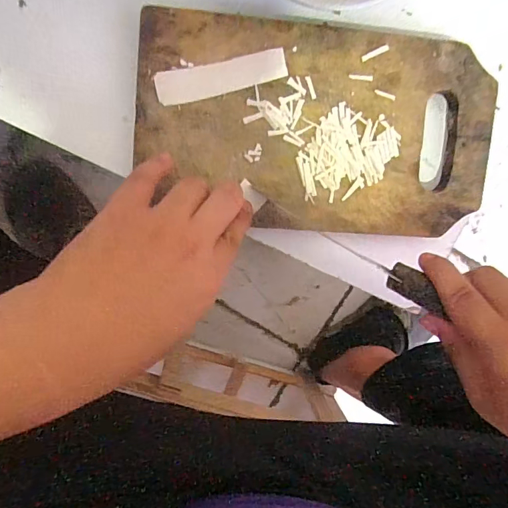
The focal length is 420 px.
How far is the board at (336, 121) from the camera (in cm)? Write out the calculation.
Edges: (135, 110), (490, 144)
Actual size ≈ 27.7 cm
Apparent size = √((490 - 135)² + (144 - 110)²) = 357 px
Depth = focal length × actual size / apparent size = 420 × 27.7 / 357 = 32.6 cm
